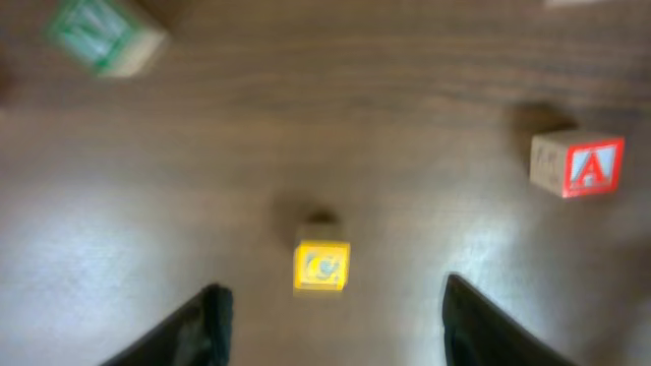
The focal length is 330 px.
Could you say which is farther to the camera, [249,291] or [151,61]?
[249,291]

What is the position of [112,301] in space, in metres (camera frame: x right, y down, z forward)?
(-0.142, 0.078, 0.217)

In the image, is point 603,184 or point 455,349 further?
point 603,184

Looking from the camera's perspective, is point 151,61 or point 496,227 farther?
point 496,227

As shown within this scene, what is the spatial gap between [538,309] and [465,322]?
0.624 feet

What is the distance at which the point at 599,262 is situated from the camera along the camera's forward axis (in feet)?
0.699

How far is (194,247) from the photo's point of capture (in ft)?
0.671

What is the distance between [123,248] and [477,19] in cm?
24.1

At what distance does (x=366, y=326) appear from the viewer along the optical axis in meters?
0.227

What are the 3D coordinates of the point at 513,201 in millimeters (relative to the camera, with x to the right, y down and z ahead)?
(112, 11, 198)

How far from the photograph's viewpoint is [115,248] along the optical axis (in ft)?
0.669

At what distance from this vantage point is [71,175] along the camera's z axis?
189 mm

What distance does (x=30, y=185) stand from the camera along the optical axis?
0.190m

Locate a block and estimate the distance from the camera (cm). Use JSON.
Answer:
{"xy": [576, 166], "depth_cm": 16.6}

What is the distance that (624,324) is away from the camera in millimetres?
230

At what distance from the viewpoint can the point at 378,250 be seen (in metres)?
0.207

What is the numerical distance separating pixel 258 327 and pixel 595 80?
25.1 cm

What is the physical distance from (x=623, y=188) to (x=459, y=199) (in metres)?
0.099
